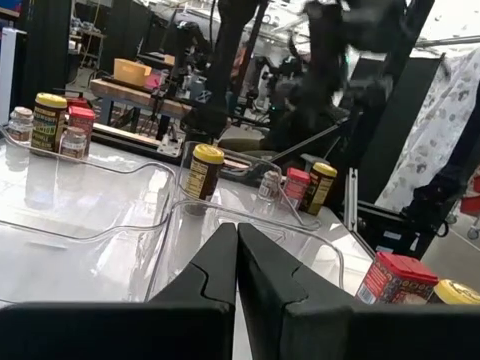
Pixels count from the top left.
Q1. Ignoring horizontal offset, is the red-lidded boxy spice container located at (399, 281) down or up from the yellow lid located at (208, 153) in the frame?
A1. Down.

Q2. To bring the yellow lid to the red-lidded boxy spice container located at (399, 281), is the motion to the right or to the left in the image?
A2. Right.

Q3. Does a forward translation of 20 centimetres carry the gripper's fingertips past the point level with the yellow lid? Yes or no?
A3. No.

